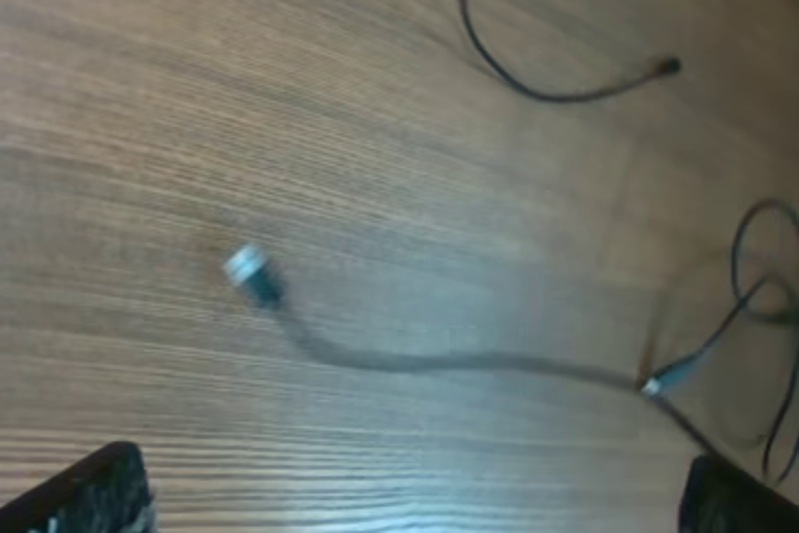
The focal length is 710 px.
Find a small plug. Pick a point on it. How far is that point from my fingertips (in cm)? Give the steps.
Where the fingertips would meet: at (417, 486), depth ≈ 9.5 cm
Small plug: at (252, 276), depth ≈ 37.1 cm
Ahead = object depth - fingertip depth = 37.1 - 9.5 = 27.6 cm
Right of the fingertips ≈ -9.0 cm
Down from the fingertips ≈ -1.2 cm
Straight-line distance = √(ahead² + right² + down²) = √(27.6² + (-9.0)² + (-1.2)²) = 29.1 cm
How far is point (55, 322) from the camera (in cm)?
32.6
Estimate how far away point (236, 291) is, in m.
0.368
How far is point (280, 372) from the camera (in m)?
0.387
